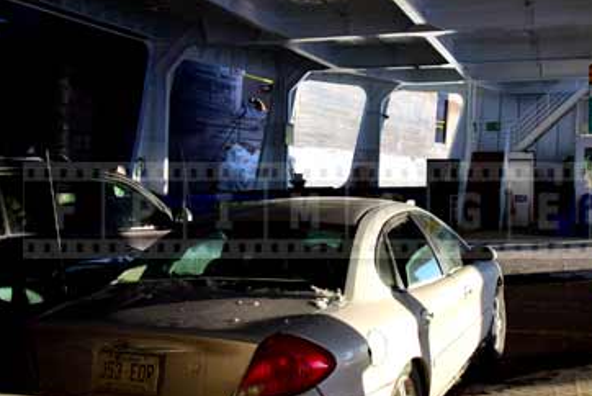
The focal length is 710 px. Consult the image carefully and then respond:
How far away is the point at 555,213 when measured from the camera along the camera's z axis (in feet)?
70.8

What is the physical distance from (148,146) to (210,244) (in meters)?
13.7

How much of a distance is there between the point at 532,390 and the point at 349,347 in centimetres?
270

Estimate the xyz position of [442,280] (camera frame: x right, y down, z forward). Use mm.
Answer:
(949, 535, 4545)

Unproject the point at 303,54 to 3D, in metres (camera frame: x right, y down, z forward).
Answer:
(0.22, -4.02, 20.05)

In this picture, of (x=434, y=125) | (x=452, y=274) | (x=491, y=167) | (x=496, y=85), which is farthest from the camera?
(x=434, y=125)

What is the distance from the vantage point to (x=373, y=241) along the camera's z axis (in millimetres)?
3913

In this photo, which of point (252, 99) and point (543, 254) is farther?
point (252, 99)

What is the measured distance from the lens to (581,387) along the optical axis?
5289mm

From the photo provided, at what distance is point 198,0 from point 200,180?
5973 mm

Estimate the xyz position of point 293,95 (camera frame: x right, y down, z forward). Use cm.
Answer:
(-6, -331, 2316)

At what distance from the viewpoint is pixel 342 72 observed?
24.2 meters

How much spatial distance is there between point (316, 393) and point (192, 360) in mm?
546

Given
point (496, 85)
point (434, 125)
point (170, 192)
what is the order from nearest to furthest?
point (170, 192) < point (496, 85) < point (434, 125)

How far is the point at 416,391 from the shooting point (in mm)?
3792

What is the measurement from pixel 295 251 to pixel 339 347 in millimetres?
860

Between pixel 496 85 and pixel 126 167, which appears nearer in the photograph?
pixel 126 167

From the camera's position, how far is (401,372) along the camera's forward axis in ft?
11.6

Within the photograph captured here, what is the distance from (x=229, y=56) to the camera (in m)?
21.0

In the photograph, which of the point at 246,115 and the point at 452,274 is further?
the point at 246,115

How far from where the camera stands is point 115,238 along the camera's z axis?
658 cm

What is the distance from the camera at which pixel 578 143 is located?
1903cm

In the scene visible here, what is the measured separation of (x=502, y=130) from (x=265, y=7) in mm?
12945
